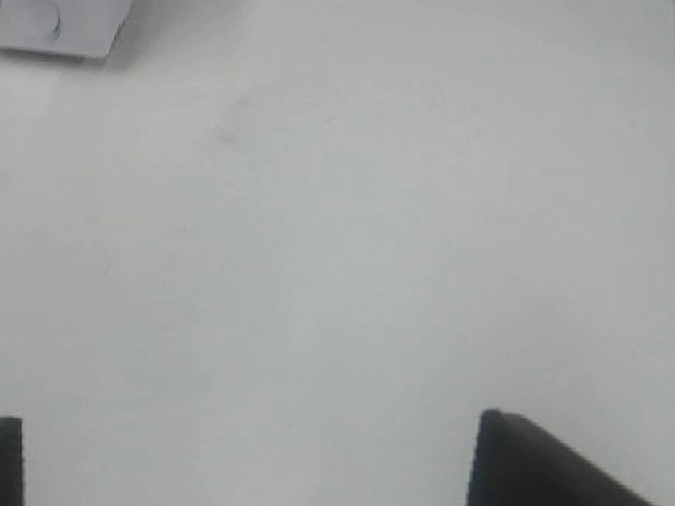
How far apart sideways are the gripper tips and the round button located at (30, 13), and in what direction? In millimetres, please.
125 mm to the left
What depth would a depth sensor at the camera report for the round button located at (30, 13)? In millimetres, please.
About 473 mm
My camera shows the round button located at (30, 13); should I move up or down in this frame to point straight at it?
Up
